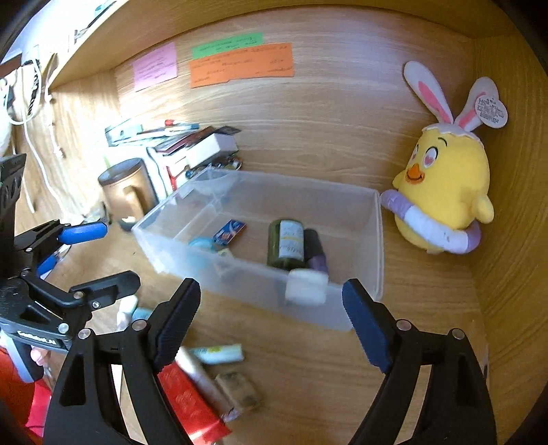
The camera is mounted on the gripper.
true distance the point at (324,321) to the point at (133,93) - 61.3 centimetres.
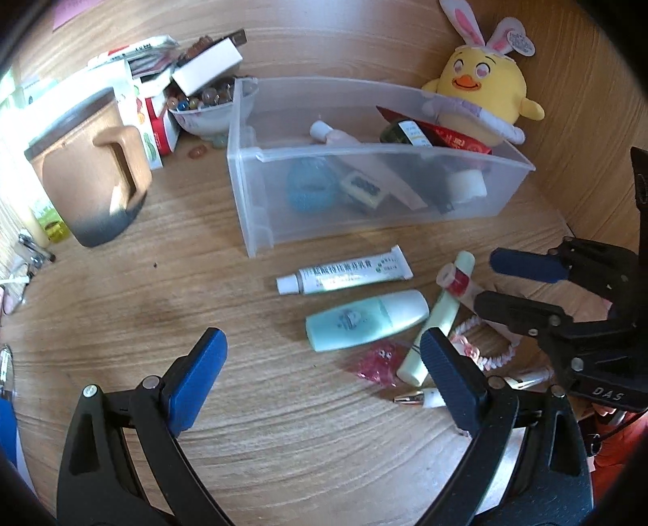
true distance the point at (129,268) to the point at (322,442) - 17.4 centimetres.
